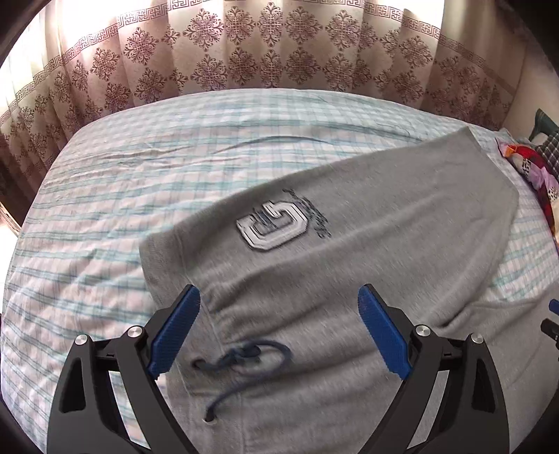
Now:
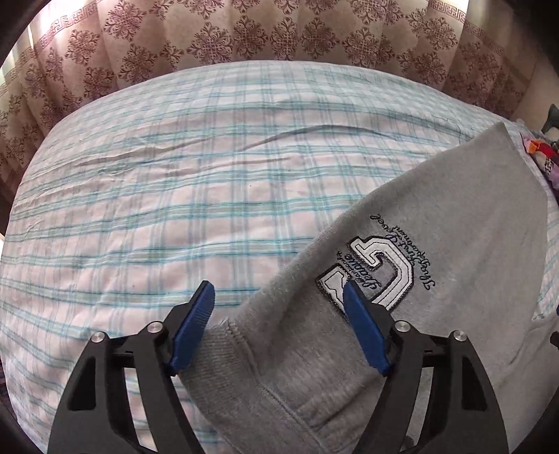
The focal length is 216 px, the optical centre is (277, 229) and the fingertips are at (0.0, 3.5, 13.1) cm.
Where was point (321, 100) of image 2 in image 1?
[273, 118]
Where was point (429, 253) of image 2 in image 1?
[329, 215]
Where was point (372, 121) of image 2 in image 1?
[313, 131]
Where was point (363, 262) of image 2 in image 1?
[269, 214]
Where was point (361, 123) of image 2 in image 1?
[303, 133]
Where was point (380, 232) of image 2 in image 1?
[289, 199]
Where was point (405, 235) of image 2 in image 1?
[309, 202]
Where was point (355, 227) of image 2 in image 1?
[267, 194]
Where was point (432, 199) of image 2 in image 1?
[349, 182]
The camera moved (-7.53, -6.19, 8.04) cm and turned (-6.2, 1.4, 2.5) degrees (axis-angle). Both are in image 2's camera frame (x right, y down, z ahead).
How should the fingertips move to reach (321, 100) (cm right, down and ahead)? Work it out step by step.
Same point in image 1: (273, 118)
Lens distortion: too large to triangulate
Estimated depth: about 22.8 cm
Right of the camera: about 5.5 cm
Down from the camera: about -16.0 cm
From the fingertips = (right, down, depth) - fingertips = (5.5, -16.0, 22.8) - (0.0, 3.5, 13.1) = (5.5, -19.5, 9.7) cm
Between the fingers? no
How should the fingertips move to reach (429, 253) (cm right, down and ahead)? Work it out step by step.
Same point in image 1: (329, 215)
Lens distortion: too large to triangulate
Estimated depth: about 14.4 cm
Right of the camera: about 12.5 cm
Down from the camera: about 2.0 cm
From the fingertips = (right, down, depth) - fingertips = (12.5, 2.0, 14.4) - (0.0, 3.5, 13.1) = (12.5, -1.5, 1.3) cm
Between the fingers? no
